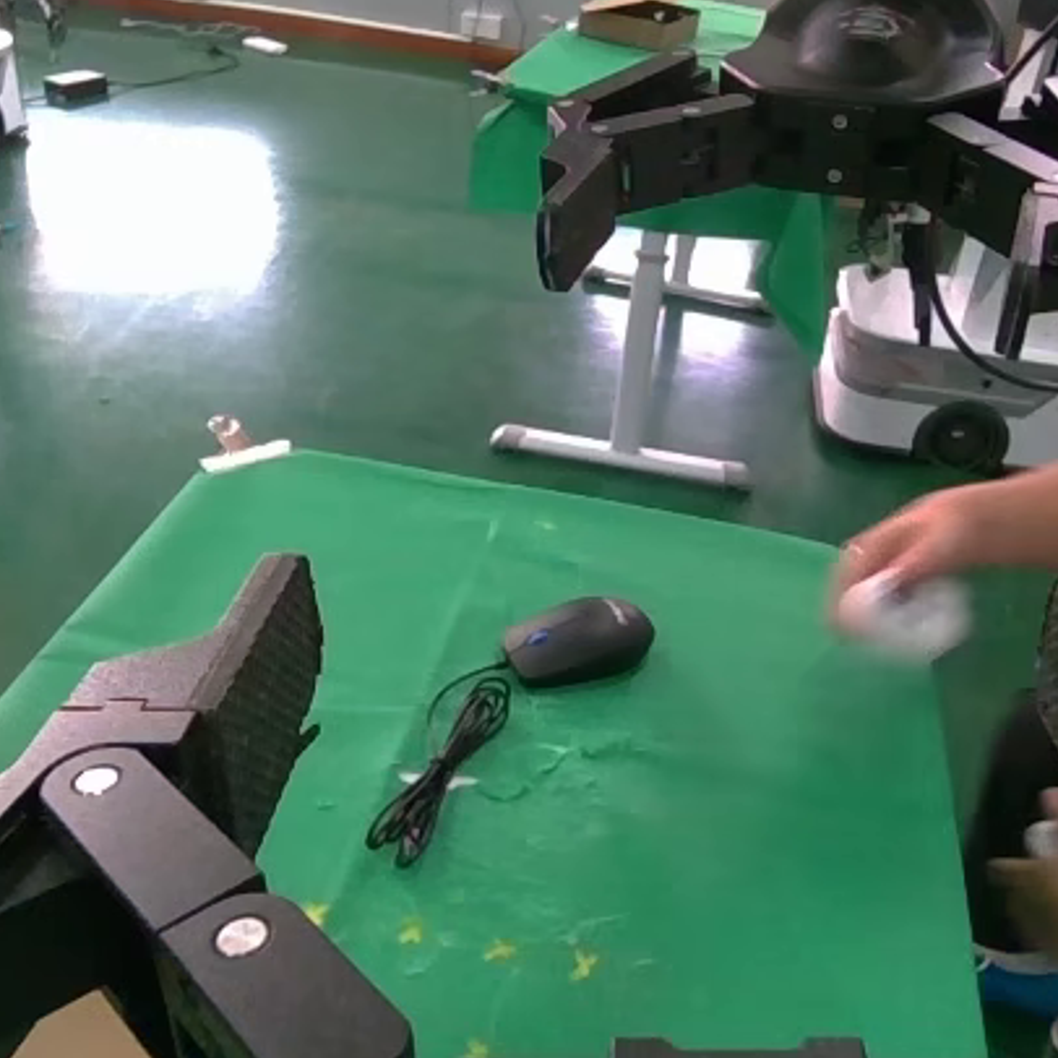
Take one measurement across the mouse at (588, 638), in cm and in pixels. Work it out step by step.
Physical size ≈ 9.9 cm
Edges: (507, 655), (653, 626)
Size in the image = √((653 - 507)² + (655 - 626)²) = 149 px
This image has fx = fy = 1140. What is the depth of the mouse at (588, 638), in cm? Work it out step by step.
Distance from the camera = focal length · physical size / size in the image = 1140 · 9.9 / 149 = 75.7 cm
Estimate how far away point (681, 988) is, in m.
0.58
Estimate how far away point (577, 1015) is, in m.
0.56
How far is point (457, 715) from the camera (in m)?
0.72
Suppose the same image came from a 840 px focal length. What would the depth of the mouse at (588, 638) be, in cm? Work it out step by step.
Distance from the camera = focal length · physical size / size in the image = 840 · 9.9 / 149 = 55.8 cm
